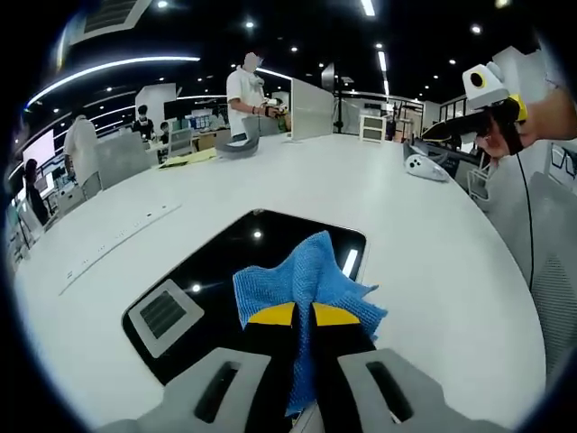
Q1. So how far away from us is the blue cleaning cloth at column 302, row 280 in this picture?
[A] 128 millimetres [B] 231 millimetres [C] 72 millimetres [D] 40 millimetres
A1. A

Q2. how far between the white table at column 433, row 234 and the point at column 413, row 201
[A] 64 millimetres [B] 197 millimetres [C] 112 millimetres
A2. C

Q3. dist the blue cleaning cloth at column 302, row 280 to the point at column 398, row 213?
[A] 341 millimetres [B] 132 millimetres [C] 212 millimetres [D] 549 millimetres
A3. C

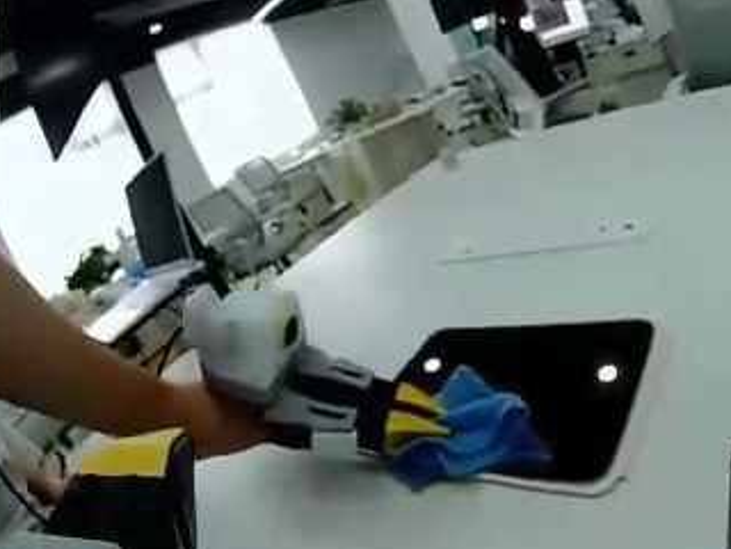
Q4. So how far away from us is the blue cloth at column 476, row 435 in this picture?
[A] 65 millimetres [B] 663 millimetres [C] 141 millimetres [D] 306 millimetres
A4. D

Q5. how far between the point at column 375, row 385 and the blue cloth at column 476, row 435
[A] 171 millimetres [B] 85 millimetres [C] 342 millimetres [D] 43 millimetres
A5. B

Q6. dist the point at column 279, row 394 to the point at column 229, row 337?
[A] 57 millimetres [B] 33 millimetres [C] 101 millimetres
A6. A

